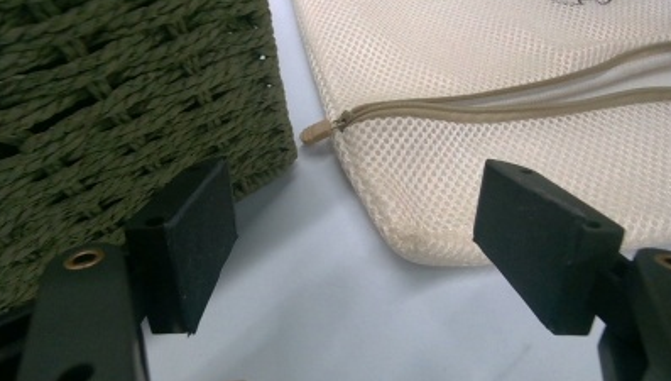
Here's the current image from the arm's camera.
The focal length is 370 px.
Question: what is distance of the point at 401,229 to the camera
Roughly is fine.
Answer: I'd say 150mm.

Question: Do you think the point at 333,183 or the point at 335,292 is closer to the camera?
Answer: Should be the point at 335,292.

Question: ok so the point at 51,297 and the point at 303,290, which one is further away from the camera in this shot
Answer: The point at 303,290 is farther.

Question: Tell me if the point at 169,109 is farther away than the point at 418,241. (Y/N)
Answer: N

